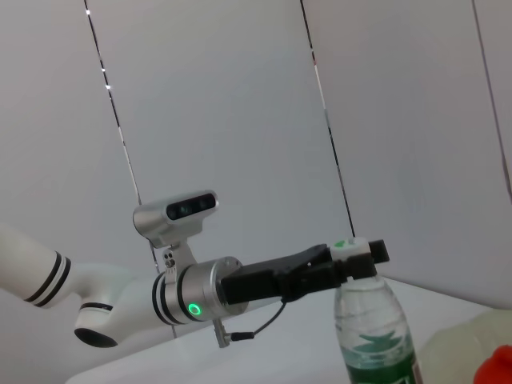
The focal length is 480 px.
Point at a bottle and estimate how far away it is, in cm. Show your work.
Pixel: (372, 328)
Edge pixels: (339, 343), (408, 326)
Span in pixels = √((408 - 339)² + (343 - 326)²) = 71 px
Actual span ≈ 6.1 cm
Depth = focal length · actual span / span in pixels = 480 · 6.1 / 71 = 41.2 cm
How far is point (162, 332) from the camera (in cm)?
89.9
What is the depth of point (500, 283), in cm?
70.4
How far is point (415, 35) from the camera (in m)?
0.719
